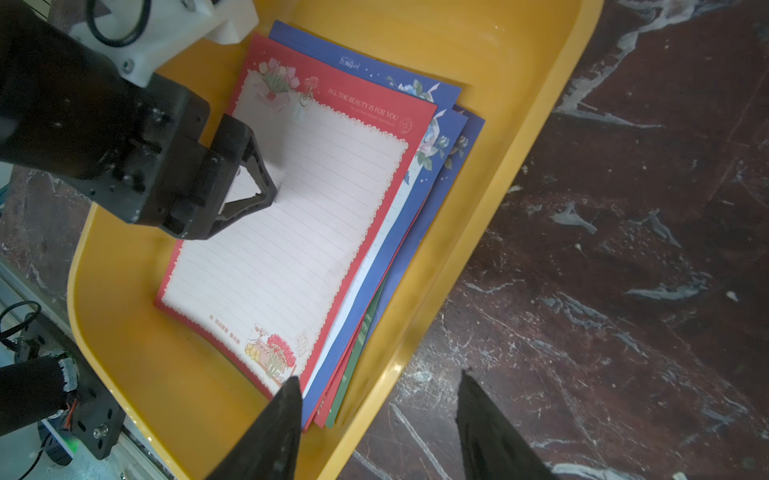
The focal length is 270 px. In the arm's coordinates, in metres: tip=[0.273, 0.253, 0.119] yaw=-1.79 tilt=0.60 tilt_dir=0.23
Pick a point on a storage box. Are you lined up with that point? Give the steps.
Storage box: pixel (506, 49)
Where the gripper would land if it went straight down: (401, 354)
Offset right in the image ≈ 0.057 m
Offset up in the image ≈ 0.171 m
Image right, in the arm's axes = (cos(yaw), sin(yaw)) = (cos(-1.79), sin(-1.79)) = (-0.217, -0.976)
Image up, in the arm's axes = (-sin(yaw), cos(yaw)) = (0.976, -0.217)
Move = offset right × image right + offset up × image up = 0.057 × (-0.217, -0.976) + 0.171 × (0.976, -0.217) = (0.155, -0.093) m
Target = tip + move = (0.273, 0.253) + (0.155, -0.093) = (0.428, 0.160) m
Length of the move = √(0.155² + (-0.093)²) = 0.181 m
Lined up (within 0.02 m)? 0.181 ≥ 0.02, so no
